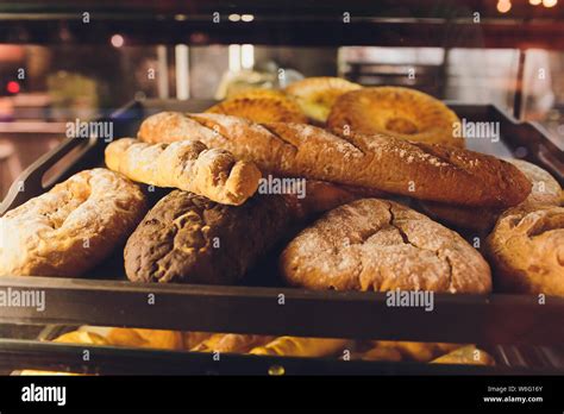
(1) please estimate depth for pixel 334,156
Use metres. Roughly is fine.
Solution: Roughly 0.88 metres from the viewpoint.
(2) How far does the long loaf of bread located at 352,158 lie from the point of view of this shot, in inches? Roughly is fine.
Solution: About 35 inches from the camera.
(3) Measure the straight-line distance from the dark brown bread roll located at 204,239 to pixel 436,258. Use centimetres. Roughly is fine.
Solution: That's roughly 21 centimetres.
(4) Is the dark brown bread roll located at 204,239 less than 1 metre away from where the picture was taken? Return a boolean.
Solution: True
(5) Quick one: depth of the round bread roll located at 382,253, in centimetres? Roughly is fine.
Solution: I'd estimate 80 centimetres.
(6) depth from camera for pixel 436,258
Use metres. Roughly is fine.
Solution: About 0.80 metres.
